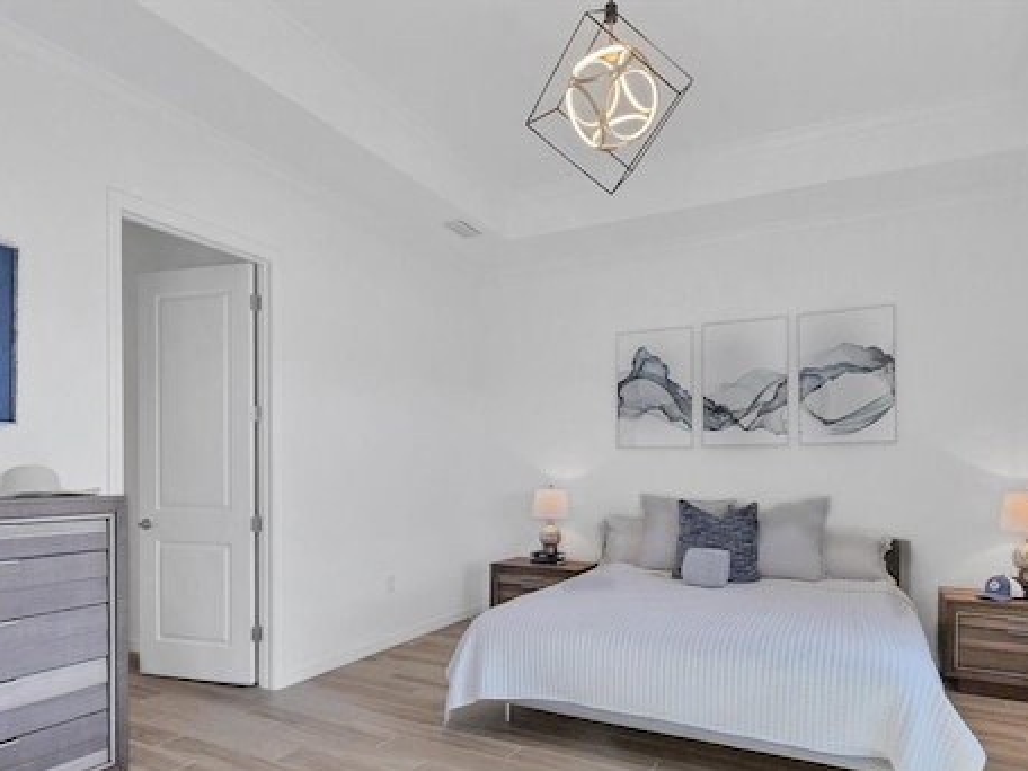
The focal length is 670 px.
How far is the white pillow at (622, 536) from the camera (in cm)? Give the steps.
Opposite edges: (622, 515), (622, 563)
Real span ≈ 32.4 cm
Span in the image = 563 - 515 = 48 px
Distance = focal length * real span / span in the image = 670 * 32.4 / 48 = 452.2 cm
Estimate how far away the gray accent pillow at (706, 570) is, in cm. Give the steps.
Opposite edges: (681, 568), (731, 568)
Real span ≈ 27.1 cm
Span in the image = 731 - 681 = 50 px
Distance = focal length * real span / span in the image = 670 * 27.1 / 50 = 363.1 cm
